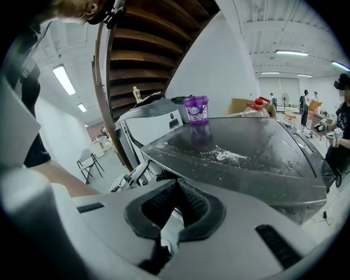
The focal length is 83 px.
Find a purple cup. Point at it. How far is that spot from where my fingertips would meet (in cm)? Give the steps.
Where the fingertips would meet: at (172, 178), depth ≈ 10.7 cm
Purple cup: at (196, 110), depth ≈ 49.9 cm
Forward = object depth - fingertip depth = 49.9 - 10.7 = 39.2 cm
Right of the fingertips ≈ 12.8 cm
Down from the fingertips ≈ -23.8 cm
Total distance = sqrt(forward^2 + right^2 + down^2) = sqrt(39.2^2 + 12.8^2 + (-23.8)^2) = 47.6 cm
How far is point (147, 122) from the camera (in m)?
0.56
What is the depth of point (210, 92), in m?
1.22
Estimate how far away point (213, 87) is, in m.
1.16
